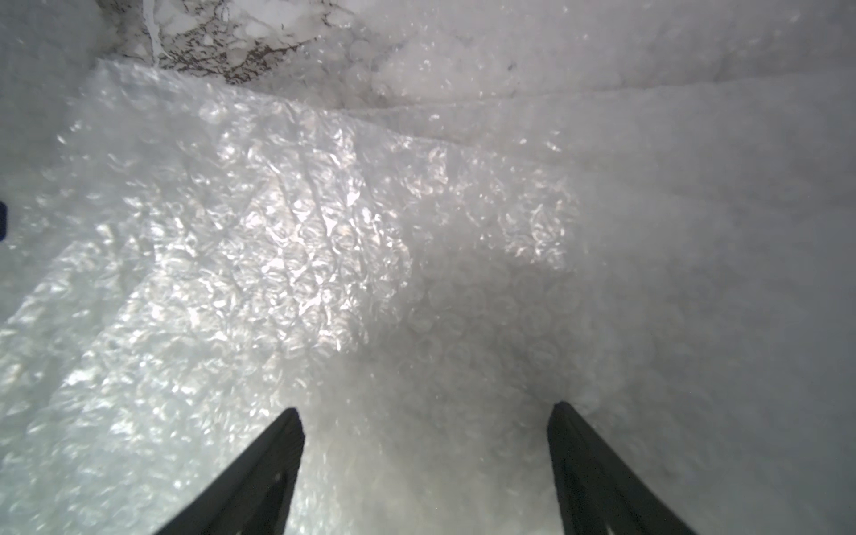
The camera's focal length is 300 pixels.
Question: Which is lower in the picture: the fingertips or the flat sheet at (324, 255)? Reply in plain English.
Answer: The fingertips are lower in the picture.

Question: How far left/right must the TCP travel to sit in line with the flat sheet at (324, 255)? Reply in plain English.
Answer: The sideways correction needed to align the end effector with the flat sheet at (324, 255) is 3.7cm left.

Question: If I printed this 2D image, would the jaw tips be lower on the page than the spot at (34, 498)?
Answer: No.

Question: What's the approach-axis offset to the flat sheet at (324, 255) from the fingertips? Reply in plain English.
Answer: The axial distance from the jaws to the flat sheet at (324, 255) is 4.3cm.

